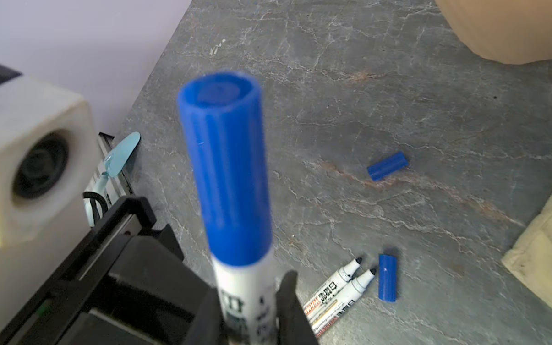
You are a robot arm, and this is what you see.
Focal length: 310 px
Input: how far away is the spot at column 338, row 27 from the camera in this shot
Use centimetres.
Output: 36.6 cm
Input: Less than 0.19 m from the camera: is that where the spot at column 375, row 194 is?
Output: Nope
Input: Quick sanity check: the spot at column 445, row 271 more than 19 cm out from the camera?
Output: Yep
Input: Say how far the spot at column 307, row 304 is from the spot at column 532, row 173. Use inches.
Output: 8.2 in
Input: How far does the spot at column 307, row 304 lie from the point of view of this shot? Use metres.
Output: 0.313 m
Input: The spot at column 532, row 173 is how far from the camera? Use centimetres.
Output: 24.9 cm
